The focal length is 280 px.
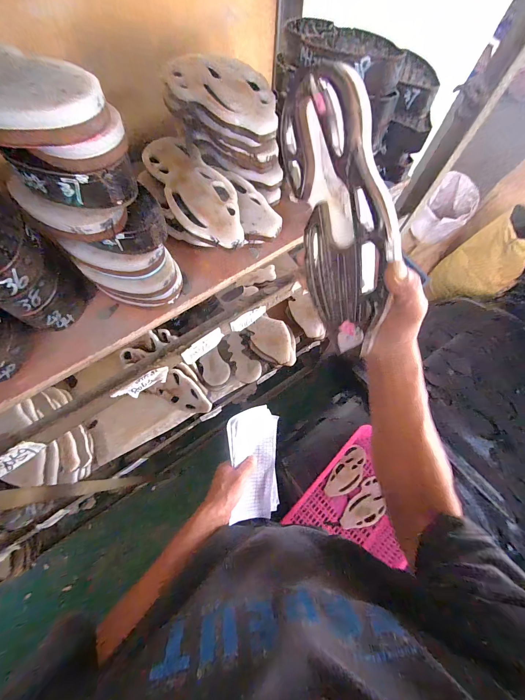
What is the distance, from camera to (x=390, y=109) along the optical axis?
0.395 metres

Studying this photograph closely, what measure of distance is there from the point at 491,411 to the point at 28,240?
4.876ft

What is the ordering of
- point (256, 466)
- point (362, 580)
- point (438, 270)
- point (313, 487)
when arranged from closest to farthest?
point (362, 580) → point (256, 466) → point (313, 487) → point (438, 270)

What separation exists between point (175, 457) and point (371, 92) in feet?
4.688

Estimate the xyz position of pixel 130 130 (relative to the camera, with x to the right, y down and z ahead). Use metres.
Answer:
(-0.253, -0.421, 0.539)

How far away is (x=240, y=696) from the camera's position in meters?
0.171

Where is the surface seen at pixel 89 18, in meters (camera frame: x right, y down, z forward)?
(-0.261, -0.500, 0.425)

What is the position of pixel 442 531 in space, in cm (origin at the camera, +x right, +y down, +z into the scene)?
(20.1, 20.3, 31.4)

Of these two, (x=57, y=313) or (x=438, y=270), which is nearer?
(x=57, y=313)

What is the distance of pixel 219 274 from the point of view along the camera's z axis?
18.04 inches

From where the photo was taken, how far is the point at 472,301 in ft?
4.425

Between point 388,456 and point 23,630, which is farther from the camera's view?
point 23,630

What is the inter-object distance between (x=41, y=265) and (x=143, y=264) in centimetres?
11.1

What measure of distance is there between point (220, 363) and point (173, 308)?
39.2cm

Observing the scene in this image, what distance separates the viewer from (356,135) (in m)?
0.241

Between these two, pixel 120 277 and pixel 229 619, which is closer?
pixel 229 619

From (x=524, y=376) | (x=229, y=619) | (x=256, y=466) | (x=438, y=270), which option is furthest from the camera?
(x=438, y=270)

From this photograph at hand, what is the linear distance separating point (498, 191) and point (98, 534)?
8.530ft

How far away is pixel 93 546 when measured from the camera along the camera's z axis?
1.243m

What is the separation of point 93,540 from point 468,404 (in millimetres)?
1712

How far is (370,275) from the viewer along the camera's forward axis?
11.05 inches

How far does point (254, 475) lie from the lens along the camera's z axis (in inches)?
22.12

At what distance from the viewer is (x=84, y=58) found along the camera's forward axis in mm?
444
